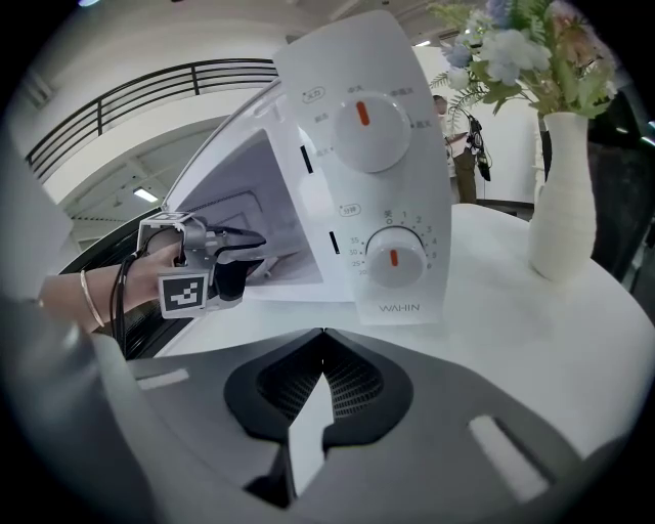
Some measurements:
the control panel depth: 64 mm
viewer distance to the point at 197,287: 133 mm
